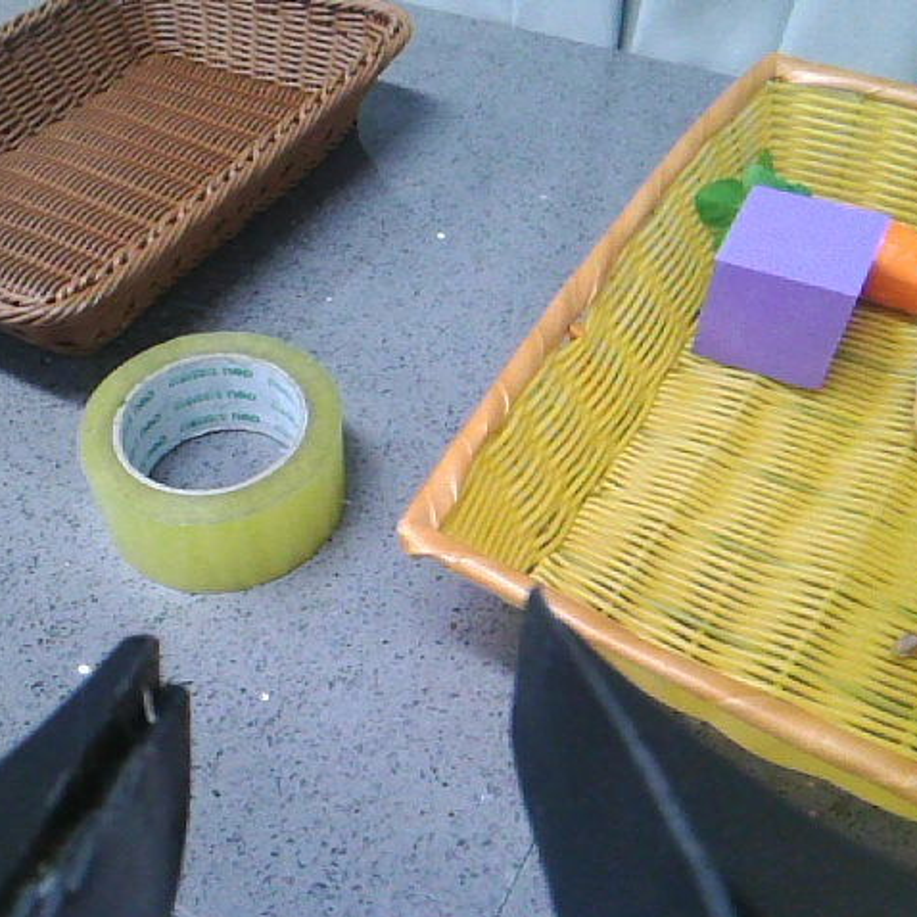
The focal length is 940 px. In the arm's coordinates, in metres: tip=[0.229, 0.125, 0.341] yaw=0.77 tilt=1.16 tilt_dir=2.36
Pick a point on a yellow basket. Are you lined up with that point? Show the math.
Yellow basket: pixel (735, 528)
Going straight down, the gripper lands: below the picture
Gap right in the picture: about 0.153 m
Gap up in the picture: about 0.193 m
Picture right, in the arm's axes = (cos(yaw), sin(yaw)) = (cos(0.77), sin(0.77)) = (0.718, 0.696)
Picture up, in the arm's axes = (-sin(yaw), cos(yaw)) = (-0.696, 0.718)
Move = gap right * picture right + gap up * picture up = 0.153 * (0.718, 0.696) + 0.193 * (-0.696, 0.718) = (-0.024, 0.245) m
New position = tip + move = (0.229, 0.125) + (-0.024, 0.245) = (0.205, 0.370) m
Length of the move = sqrt((-0.024)^2 + 0.245^2) = 0.246 m
Lined up (within 0.02 m)? 0.246 >= 0.02, so no
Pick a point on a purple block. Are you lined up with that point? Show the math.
Purple block: pixel (795, 259)
Going straight down, the gripper lands: below the picture
Gap right in the picture: about 0.191 m
Gap up in the picture: about 0.286 m
Picture right, in the arm's axes = (cos(yaw), sin(yaw)) = (cos(0.77), sin(0.77)) = (0.718, 0.696)
Picture up, in the arm's axes = (-sin(yaw), cos(yaw)) = (-0.696, 0.718)
Move = gap right * picture right + gap up * picture up = 0.191 * (0.718, 0.696) + 0.286 * (-0.696, 0.718) = (-0.062, 0.338) m
New position = tip + move = (0.229, 0.125) + (-0.062, 0.338) = (0.167, 0.463) m
Length of the move = sqrt((-0.062)^2 + 0.338^2) = 0.344 m
Lined up (within 0.02 m)? 0.344 >= 0.02, so no
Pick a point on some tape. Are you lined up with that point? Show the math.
Tape: pixel (231, 538)
Going straight down, the gripper lands: below the picture
Gap right in the picture: about -0.051 m
Gap up in the picture: about 0.175 m
Picture right, in the arm's axes = (cos(yaw), sin(yaw)) = (cos(0.77), sin(0.77)) = (0.718, 0.696)
Picture up, in the arm's axes = (-sin(yaw), cos(yaw)) = (-0.696, 0.718)
Move = gap right * picture right + gap up * picture up = -0.051 * (0.718, 0.696) + 0.175 * (-0.696, 0.718) = (-0.158, 0.090) m
New position = tip + move = (0.229, 0.125) + (-0.158, 0.090) = (0.071, 0.215) m
Length of the move = sqrt((-0.158)^2 + 0.090^2) = 0.182 m
Lined up (within 0.02 m)? 0.182 >= 0.02, so no
